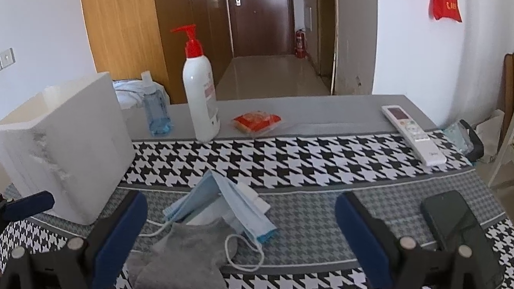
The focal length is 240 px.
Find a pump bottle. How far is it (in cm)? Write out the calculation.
Location: (200, 91)
Endpoints: (183, 86), (213, 80)
Size in the image = √((213 - 183)² + (86 - 80)²) = 31 px
True size ≈ 5.1 cm
Depth = focal length × true size / size in the image = 240 × 5.1 / 31 = 39.5 cm
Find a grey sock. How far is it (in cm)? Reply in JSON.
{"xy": [182, 261], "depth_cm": 19.9}
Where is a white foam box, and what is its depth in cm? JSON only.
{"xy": [62, 145], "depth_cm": 22.2}
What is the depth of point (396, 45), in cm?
108.1
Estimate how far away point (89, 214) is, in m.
0.256
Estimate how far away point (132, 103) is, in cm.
123.3
